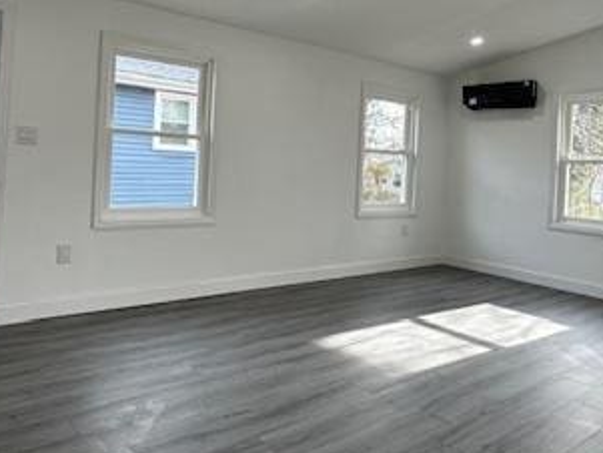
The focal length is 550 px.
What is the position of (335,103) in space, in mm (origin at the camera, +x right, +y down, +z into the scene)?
(338, -1258, 5370)

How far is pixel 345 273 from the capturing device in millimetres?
5704

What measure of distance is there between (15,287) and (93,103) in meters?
1.36

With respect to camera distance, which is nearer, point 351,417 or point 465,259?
point 351,417

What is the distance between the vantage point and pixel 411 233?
6.30m

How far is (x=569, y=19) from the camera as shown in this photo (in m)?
4.75

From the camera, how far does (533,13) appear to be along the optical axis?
15.0 ft

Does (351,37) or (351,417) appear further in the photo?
(351,37)

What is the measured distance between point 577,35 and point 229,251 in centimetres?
391

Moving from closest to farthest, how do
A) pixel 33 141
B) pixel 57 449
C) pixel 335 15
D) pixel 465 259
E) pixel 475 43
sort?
pixel 57 449 < pixel 33 141 < pixel 335 15 < pixel 475 43 < pixel 465 259

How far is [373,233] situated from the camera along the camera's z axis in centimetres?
593

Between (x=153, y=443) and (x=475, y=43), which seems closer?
(x=153, y=443)

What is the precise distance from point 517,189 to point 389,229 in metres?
1.41

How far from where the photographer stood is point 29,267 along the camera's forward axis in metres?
3.77

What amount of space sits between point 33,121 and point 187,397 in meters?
2.18

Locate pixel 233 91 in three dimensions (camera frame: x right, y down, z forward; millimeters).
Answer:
(-588, -1182, 4587)

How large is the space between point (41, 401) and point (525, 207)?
4797 millimetres

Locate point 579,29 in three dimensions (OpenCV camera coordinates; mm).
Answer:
(2632, -1885, 5003)

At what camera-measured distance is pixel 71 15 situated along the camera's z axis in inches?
145

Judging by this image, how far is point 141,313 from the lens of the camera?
4098mm

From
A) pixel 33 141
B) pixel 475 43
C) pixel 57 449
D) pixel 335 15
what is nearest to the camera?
pixel 57 449

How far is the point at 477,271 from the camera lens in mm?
6209

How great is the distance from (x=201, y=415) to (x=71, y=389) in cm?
70
